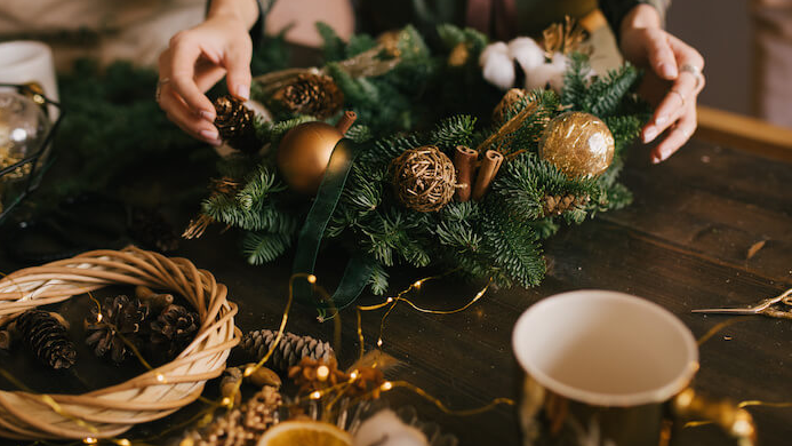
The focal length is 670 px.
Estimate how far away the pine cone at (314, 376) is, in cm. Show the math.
Edge pixels: (287, 376), (348, 376)
Physical size ≈ 4.7 cm
Size in pixels = 348 - 287 = 61 px
Depth = focal length · physical size / size in pixels = 670 · 4.7 / 61 = 51.6 cm
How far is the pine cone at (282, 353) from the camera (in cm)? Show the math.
Edge pixels: (240, 342), (334, 356)
Physical size ≈ 7.8 cm
Size in pixels = √((334 - 240)² + (356 - 342)²) = 95 px
Depth = focal length · physical size / size in pixels = 670 · 7.8 / 95 = 55.0 cm
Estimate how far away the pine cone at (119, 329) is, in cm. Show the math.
Edge pixels: (118, 294), (118, 364)
Physical size ≈ 6.0 cm
Size in pixels = 364 - 294 = 70 px
Depth = focal length · physical size / size in pixels = 670 · 6.0 / 70 = 57.4 cm
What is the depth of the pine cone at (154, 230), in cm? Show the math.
Edge pixels: (128, 234), (178, 234)
Physical size ≈ 5.4 cm
Size in pixels = 178 - 128 = 50 px
Depth = focal length · physical size / size in pixels = 670 · 5.4 / 50 = 72.4 cm
